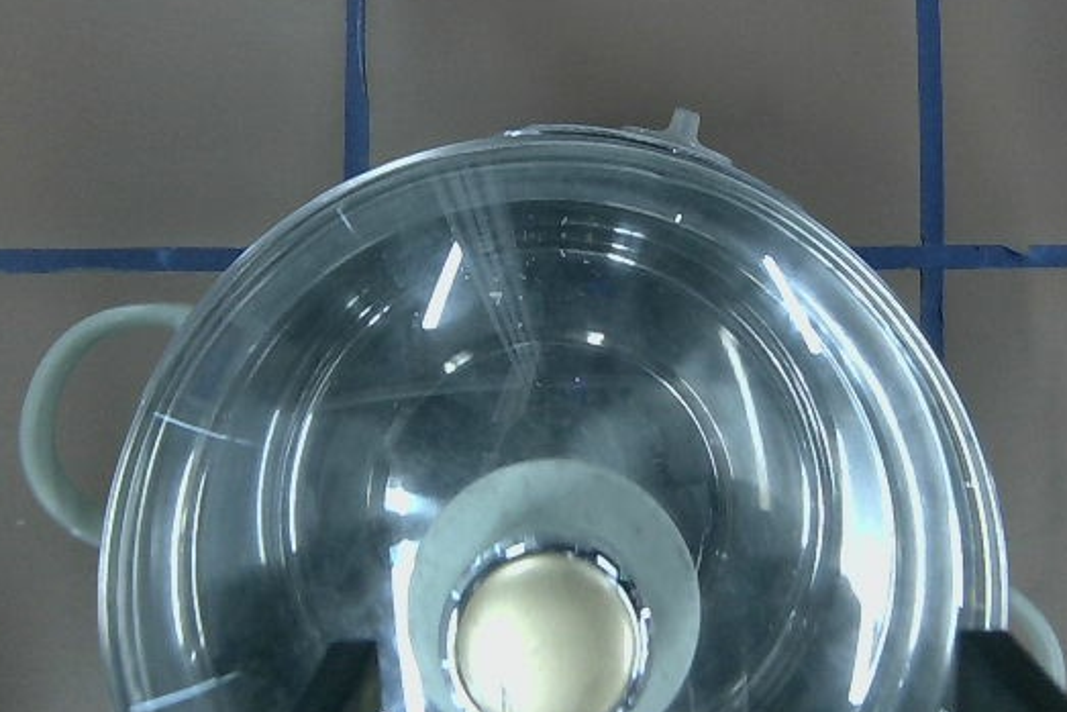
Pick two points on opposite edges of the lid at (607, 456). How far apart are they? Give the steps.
Physical size ~ 23.3 cm
Edge pixels: (123, 456), (980, 456)
Size in the image = 980 - 123 = 857 px
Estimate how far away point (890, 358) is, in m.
0.269
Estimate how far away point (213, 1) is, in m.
0.397
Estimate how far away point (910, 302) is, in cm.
40.3
